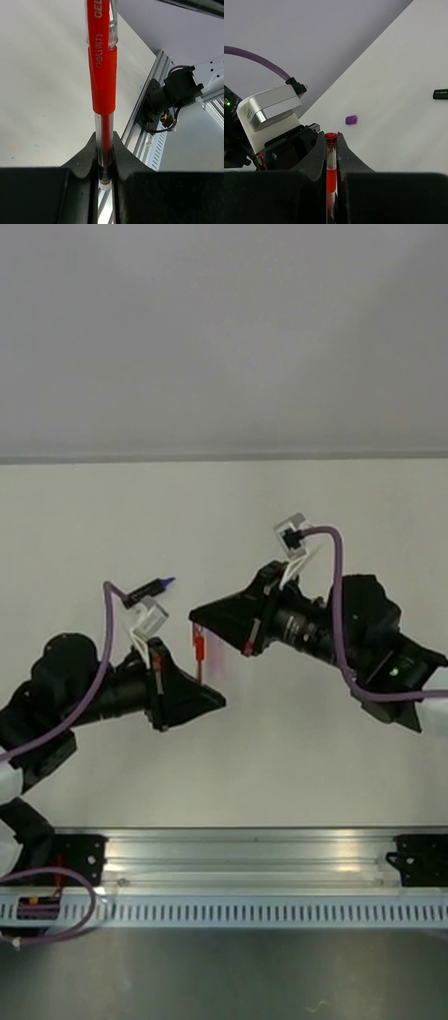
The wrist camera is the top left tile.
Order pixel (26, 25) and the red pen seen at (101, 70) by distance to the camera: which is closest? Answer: The red pen seen at (101, 70).
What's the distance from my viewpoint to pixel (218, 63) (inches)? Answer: It's roughly 15.7 in from the lens.
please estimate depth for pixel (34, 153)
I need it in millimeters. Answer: 290 mm.
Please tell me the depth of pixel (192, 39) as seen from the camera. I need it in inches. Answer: It's roughly 26.7 in from the lens.
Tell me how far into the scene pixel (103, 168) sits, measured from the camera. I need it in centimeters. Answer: Somewhere near 11.1 cm.
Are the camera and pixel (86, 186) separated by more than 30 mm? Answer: yes
